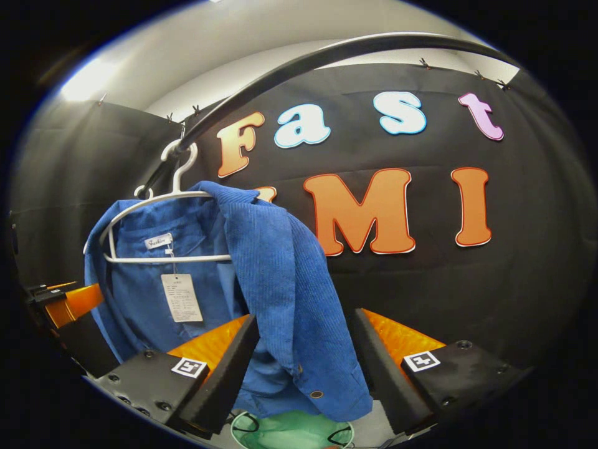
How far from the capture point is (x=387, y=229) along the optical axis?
0.601m

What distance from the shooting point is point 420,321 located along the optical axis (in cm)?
54.4

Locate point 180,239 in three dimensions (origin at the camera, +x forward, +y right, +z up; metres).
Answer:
(0.259, -0.176, -0.024)

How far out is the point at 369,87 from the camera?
0.623 metres

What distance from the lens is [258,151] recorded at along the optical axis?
0.782 m

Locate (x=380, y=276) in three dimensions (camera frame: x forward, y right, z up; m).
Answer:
(0.601, 0.271, -0.195)

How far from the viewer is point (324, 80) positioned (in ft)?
2.276

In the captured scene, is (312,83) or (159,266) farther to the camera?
(312,83)

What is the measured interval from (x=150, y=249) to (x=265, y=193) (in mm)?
560

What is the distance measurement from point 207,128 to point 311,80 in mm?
866

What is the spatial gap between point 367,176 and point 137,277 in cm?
69.8

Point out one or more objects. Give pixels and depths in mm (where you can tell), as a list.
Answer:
- green laundry hamper [290, 431]
- paper tag [182, 298]: 250 mm
- jacket [281, 300]: 209 mm

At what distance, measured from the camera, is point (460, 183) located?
503 millimetres

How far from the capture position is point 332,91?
0.682m

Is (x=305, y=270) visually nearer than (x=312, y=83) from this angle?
Yes

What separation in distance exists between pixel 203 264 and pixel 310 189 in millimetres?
515

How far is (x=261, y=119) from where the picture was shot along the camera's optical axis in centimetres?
78.0

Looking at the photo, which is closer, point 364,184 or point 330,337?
point 330,337
